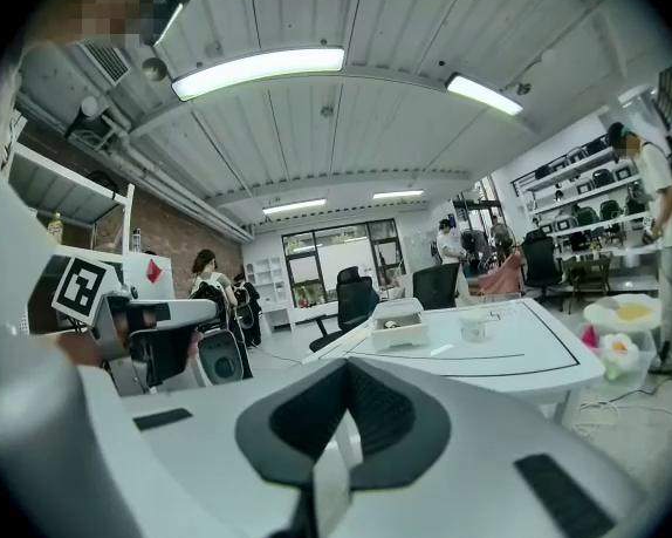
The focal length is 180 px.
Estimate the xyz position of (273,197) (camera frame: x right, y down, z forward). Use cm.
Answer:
(-125.9, -142.2, 331.2)

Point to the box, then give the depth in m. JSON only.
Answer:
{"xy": [398, 320], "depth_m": 0.627}

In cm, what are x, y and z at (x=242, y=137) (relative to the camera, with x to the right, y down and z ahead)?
(-112.6, -155.3, 170.2)

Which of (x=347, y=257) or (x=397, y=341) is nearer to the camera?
(x=397, y=341)

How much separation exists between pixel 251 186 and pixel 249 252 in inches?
76.74

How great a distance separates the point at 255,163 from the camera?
2.24 m

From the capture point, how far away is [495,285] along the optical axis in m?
2.12

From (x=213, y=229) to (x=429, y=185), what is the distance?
480.7 centimetres

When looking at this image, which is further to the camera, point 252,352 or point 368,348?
point 252,352

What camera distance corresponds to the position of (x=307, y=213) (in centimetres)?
432.6

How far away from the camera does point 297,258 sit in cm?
426.8

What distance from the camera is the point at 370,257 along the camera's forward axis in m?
4.32

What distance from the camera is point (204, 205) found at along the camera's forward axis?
2344 millimetres

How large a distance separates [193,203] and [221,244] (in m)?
1.42

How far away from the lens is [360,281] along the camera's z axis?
1.77 metres

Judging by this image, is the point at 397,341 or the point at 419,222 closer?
the point at 397,341

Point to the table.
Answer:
[521, 349]

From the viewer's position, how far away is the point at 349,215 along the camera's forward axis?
439.0 cm

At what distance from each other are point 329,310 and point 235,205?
10.128 feet
